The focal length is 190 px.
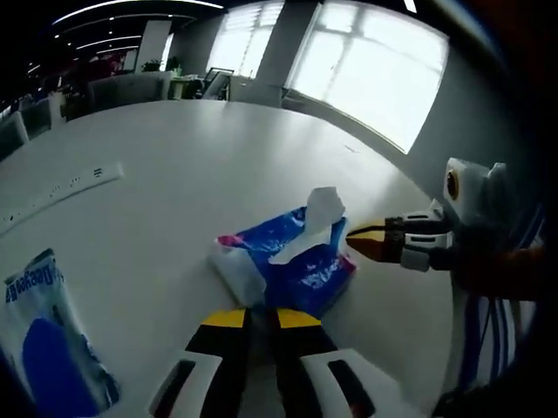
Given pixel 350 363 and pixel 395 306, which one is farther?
pixel 395 306

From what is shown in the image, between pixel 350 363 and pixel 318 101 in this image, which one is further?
pixel 318 101

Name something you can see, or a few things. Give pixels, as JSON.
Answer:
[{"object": "blue tissue pack", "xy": [292, 261]}]

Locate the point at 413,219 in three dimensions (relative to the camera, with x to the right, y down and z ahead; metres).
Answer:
(0.162, -0.001, 0.163)

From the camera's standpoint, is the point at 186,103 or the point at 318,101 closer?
the point at 186,103

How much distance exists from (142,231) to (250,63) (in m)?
3.44

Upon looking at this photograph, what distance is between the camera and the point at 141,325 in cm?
10.7

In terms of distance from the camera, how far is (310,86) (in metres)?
1.90

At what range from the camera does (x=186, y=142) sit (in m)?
0.33

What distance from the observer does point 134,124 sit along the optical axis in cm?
35.8

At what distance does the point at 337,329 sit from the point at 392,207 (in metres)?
0.35

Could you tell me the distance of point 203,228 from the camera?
7.68 inches

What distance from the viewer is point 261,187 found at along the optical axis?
0.28 meters

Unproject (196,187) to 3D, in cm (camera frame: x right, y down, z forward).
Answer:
(-10.2, -4.6, 23.9)

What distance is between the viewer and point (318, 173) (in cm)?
36.2

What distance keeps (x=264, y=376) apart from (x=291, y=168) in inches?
12.95

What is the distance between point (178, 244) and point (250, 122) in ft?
1.52

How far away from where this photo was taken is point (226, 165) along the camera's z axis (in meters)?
0.29
